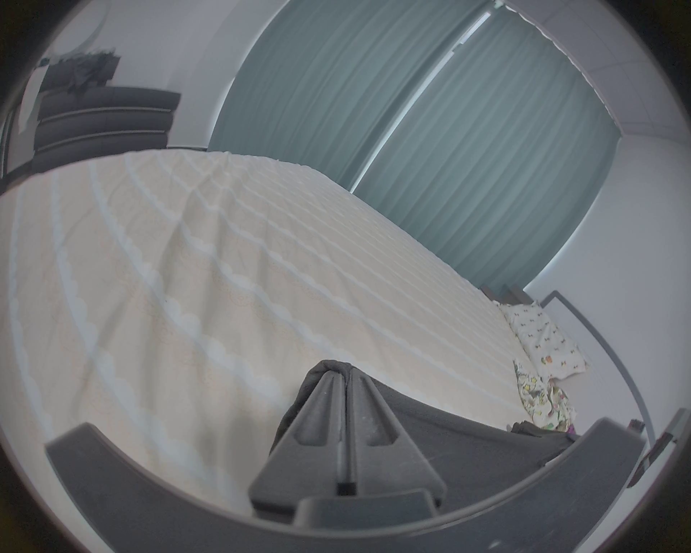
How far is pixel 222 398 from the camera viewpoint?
0.103m

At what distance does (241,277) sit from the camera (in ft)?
0.633

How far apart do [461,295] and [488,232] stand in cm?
93.8

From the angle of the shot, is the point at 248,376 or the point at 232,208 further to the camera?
the point at 232,208

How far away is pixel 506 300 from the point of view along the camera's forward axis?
1.355m

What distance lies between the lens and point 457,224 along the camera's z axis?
1.293m

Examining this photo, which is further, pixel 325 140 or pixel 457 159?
pixel 325 140

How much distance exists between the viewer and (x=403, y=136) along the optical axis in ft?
3.591

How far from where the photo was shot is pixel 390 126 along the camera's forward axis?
1.082 metres

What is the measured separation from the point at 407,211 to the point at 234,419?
4.891ft

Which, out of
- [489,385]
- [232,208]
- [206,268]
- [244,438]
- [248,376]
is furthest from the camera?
[489,385]

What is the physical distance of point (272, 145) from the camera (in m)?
1.317

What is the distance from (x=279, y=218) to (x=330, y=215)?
0.677 feet

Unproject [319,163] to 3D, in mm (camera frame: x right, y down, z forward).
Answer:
(-199, -883, 1321)

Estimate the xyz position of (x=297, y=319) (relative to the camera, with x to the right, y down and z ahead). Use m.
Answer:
(-0.052, 0.046, 0.197)

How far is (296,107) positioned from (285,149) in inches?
14.01

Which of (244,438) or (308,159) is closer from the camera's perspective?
(244,438)

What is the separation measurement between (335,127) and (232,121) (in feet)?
3.373

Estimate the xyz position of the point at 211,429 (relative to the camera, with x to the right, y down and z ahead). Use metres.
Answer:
(-0.087, 0.100, 0.084)

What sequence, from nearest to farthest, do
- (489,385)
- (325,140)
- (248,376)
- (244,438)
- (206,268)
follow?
(244,438), (248,376), (206,268), (489,385), (325,140)

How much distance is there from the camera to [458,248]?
1378 mm

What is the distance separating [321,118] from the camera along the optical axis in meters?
1.143

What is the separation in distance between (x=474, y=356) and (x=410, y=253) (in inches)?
17.99
